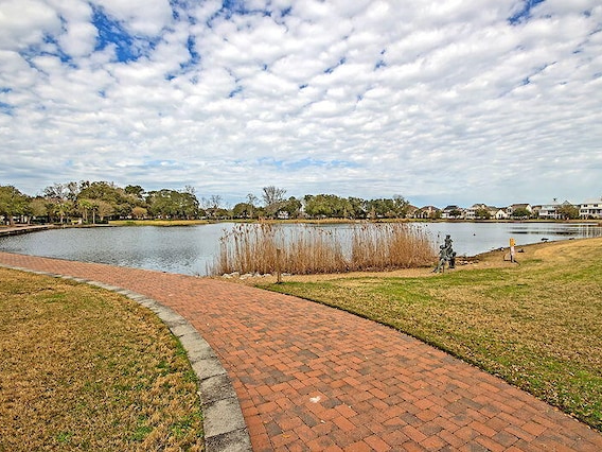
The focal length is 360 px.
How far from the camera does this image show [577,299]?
5770 mm

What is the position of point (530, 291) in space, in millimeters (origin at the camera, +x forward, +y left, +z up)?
(6623, -4282, -1220)

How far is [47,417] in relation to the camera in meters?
2.49

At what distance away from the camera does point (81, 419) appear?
2.45m

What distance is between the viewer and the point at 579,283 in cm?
705

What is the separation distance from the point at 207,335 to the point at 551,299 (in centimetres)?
547

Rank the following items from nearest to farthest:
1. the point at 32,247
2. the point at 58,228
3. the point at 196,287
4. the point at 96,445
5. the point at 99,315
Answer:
the point at 96,445 < the point at 99,315 < the point at 196,287 < the point at 32,247 < the point at 58,228

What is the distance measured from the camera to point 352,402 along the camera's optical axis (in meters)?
2.74

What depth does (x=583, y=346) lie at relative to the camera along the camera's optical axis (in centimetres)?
373

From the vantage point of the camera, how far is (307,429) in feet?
7.94

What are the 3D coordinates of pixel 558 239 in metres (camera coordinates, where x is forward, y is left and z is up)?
(27.07, -19.66, -1.03)

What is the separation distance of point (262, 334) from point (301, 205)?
7234 cm

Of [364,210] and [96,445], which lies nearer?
[96,445]

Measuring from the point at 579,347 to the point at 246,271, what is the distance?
9077mm

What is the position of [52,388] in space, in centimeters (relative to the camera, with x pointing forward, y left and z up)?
(287, 191, -125)

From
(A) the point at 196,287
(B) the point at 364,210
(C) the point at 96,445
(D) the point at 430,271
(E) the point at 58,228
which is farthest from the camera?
(B) the point at 364,210

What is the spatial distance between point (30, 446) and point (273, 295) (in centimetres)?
450

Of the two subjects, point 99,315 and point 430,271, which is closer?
point 99,315

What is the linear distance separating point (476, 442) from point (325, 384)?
3.91 ft

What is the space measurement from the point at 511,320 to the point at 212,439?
4.18m

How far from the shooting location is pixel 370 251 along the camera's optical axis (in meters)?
12.3

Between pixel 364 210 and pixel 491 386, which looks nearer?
pixel 491 386

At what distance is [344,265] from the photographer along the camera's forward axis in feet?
39.2
